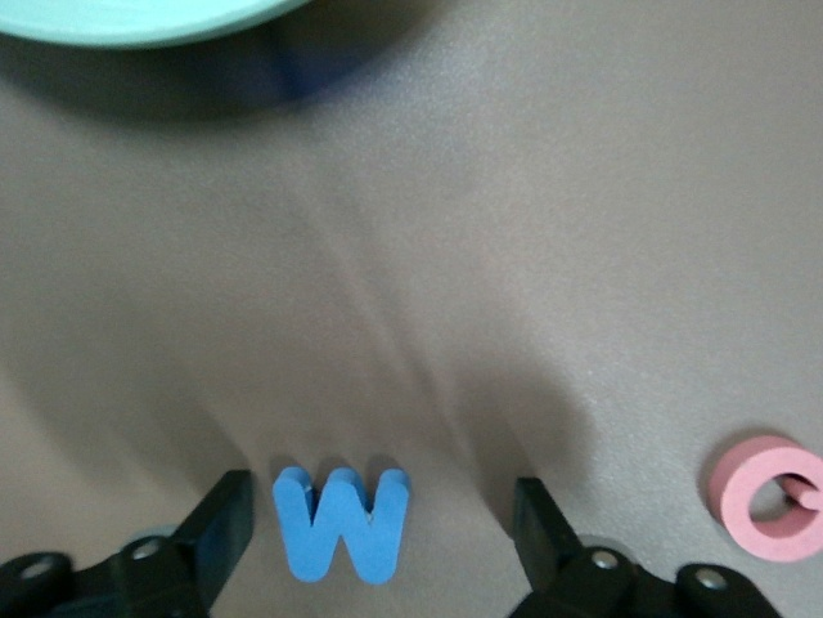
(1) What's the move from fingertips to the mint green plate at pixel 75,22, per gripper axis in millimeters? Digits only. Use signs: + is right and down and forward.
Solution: (-62, -129, -48)
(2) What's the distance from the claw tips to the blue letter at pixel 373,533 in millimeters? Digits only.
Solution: 23
